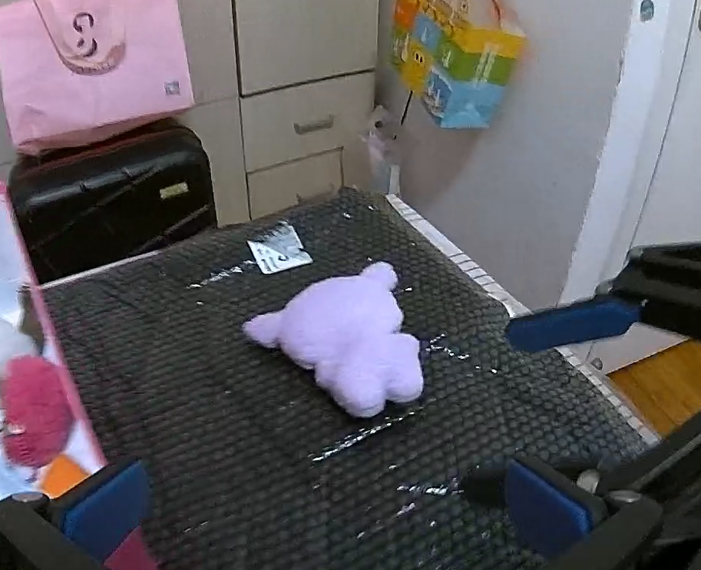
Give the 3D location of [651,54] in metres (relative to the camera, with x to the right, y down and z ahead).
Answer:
(0.449, -0.349, 0.722)

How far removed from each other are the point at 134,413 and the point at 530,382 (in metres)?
0.254

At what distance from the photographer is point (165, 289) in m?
0.421

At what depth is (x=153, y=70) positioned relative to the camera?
0.870m

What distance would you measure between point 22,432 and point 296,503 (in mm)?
155

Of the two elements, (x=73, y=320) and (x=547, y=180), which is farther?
(x=547, y=180)

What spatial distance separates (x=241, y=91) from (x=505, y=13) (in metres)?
0.560

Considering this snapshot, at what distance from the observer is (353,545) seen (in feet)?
0.881

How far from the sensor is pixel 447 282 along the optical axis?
435 millimetres

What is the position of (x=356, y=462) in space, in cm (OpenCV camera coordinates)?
(0.4, 9.8, 31.0)

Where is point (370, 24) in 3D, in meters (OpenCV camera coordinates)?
(0.051, -0.596, 1.220)

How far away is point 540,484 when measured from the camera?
0.114 m

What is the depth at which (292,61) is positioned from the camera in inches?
46.02

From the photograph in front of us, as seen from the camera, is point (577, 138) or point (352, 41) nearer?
point (577, 138)

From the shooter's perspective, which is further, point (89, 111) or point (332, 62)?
point (332, 62)

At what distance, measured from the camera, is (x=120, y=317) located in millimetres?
397

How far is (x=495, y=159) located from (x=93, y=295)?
824mm

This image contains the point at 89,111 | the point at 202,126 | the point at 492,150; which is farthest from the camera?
the point at 202,126

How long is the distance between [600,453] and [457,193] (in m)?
0.926

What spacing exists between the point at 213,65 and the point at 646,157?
82.3 cm

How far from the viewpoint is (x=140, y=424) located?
0.323m

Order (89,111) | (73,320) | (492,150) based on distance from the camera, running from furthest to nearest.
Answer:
(492,150) → (89,111) → (73,320)

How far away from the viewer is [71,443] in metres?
0.290
